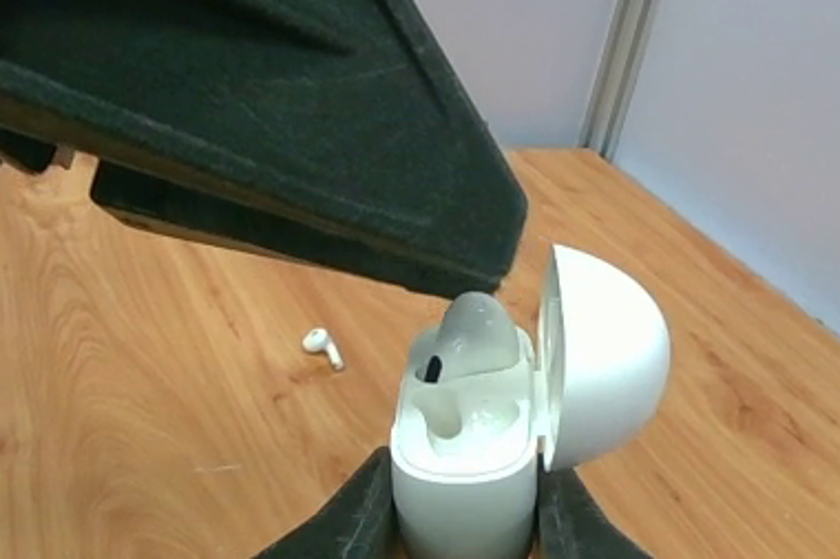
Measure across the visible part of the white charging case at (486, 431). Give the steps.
Physical span ≈ 4.9 cm
Edges: (401, 529), (625, 273)
Apparent span = √((625 - 401)² + (529 - 273)²) = 340 px
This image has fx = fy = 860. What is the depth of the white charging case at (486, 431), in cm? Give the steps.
Distance = focal length · physical span / apparent span = 860 · 4.9 / 340 = 12.4 cm
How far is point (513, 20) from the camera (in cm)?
83.4
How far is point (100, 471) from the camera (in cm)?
40.8
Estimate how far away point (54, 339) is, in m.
0.48
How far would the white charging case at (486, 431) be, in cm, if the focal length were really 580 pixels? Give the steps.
Distance = focal length · physical span / apparent span = 580 · 4.9 / 340 = 8.4 cm
